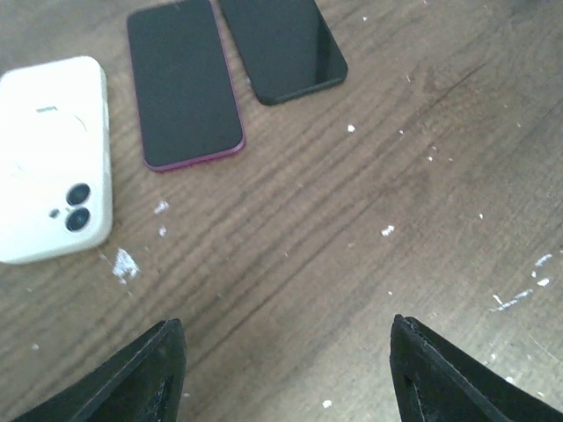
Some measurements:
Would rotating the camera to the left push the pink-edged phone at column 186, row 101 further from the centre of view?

No.

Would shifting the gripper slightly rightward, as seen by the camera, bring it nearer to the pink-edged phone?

No.

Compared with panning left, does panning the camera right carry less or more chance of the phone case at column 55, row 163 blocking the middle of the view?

Less.

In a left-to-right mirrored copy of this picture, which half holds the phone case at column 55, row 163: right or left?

Right.

